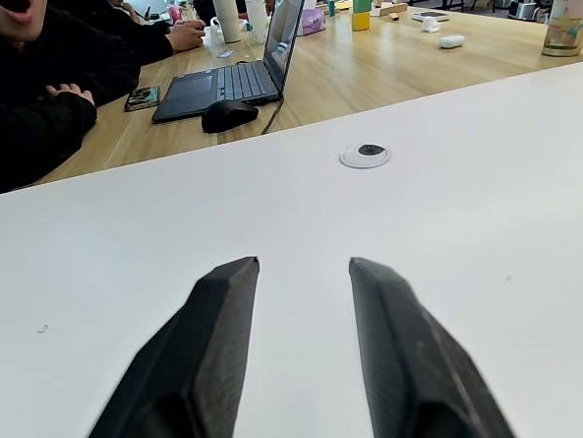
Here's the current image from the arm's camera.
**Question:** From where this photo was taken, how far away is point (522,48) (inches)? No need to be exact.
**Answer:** approximately 22 inches

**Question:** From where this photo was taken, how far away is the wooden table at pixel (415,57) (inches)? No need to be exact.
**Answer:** approximately 24 inches

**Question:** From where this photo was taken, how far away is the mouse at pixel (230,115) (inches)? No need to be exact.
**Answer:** approximately 19 inches

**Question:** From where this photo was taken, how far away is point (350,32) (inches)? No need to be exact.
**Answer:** approximately 34 inches

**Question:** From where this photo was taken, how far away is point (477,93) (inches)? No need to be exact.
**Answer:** approximately 16 inches

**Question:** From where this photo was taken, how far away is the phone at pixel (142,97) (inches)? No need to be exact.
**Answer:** approximately 26 inches

